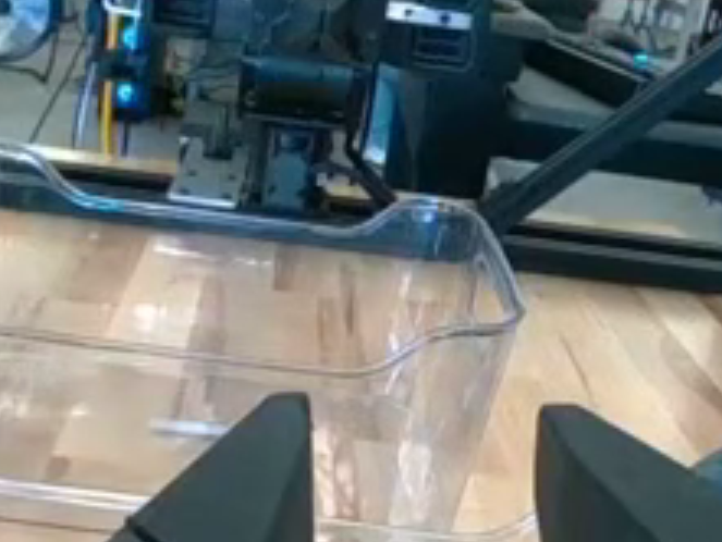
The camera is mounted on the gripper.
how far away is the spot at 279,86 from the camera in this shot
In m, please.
Approximately 0.580 metres.
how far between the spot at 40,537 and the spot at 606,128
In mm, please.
That's roughly 499 millimetres.
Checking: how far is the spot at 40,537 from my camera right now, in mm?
Approximately 370 millimetres.
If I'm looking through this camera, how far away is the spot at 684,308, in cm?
Maybe 68.6 centimetres.
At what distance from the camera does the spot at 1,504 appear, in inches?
The spot at 1,504 sits about 15.2 inches away.
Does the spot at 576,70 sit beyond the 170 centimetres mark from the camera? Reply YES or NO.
NO
